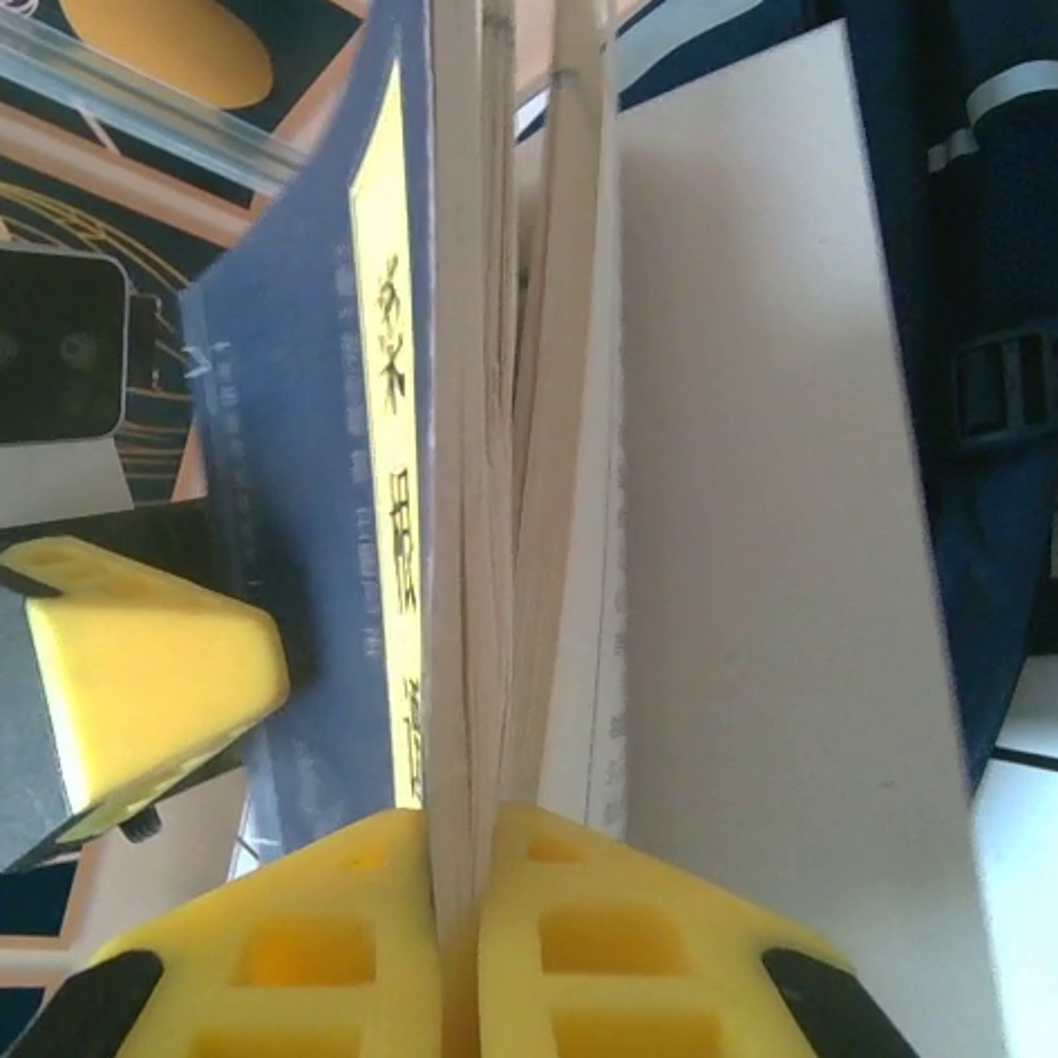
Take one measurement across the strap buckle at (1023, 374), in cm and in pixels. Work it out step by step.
Physical span ≈ 3.1 cm
Edge pixels: (1016, 329), (1035, 439)
Span in the image = √((1035 - 1016)² + (439 - 329)²) = 112 px
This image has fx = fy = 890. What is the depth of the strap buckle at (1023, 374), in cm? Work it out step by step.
Depth = focal length × physical span / span in the image = 890 × 3.1 / 112 = 24.6 cm
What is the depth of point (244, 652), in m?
0.139
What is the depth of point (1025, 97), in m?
0.263
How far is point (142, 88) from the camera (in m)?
0.791
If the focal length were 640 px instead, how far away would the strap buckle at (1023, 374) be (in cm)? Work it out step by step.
Depth = focal length × physical span / span in the image = 640 × 3.1 / 112 = 17.7 cm
